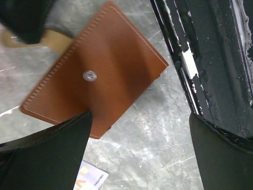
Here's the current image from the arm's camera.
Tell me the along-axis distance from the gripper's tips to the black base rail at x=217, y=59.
roughly 63 mm
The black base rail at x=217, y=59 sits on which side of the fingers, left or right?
right
